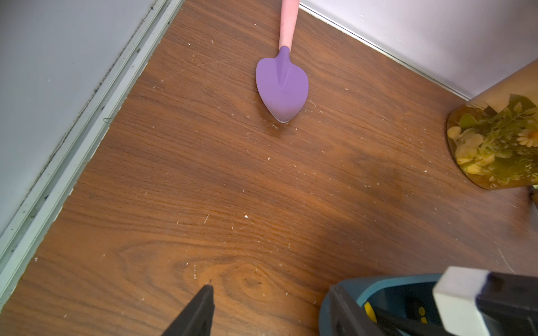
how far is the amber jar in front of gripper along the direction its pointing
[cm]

20.6

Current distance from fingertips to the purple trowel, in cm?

24.1

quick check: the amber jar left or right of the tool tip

right

